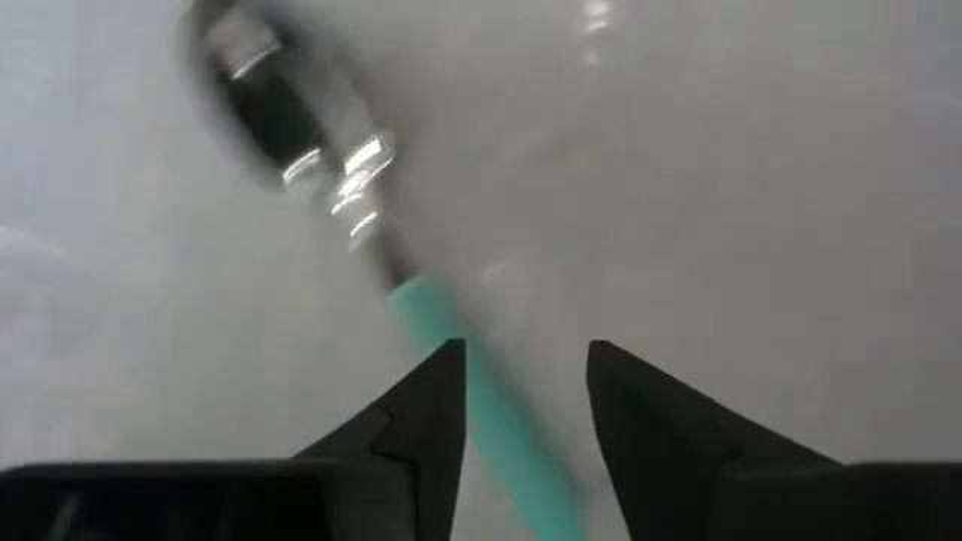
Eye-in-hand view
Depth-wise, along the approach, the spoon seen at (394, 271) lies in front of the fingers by 4cm.
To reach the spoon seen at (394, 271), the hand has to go left.
